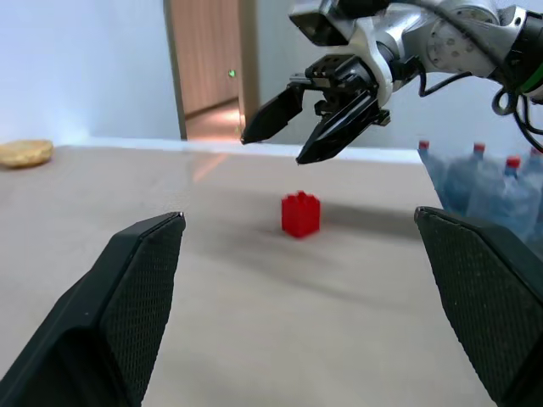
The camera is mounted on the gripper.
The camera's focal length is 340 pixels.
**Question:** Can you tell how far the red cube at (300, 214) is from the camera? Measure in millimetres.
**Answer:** Maybe 342 millimetres.

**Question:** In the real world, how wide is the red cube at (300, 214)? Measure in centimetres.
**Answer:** About 4.2 centimetres.

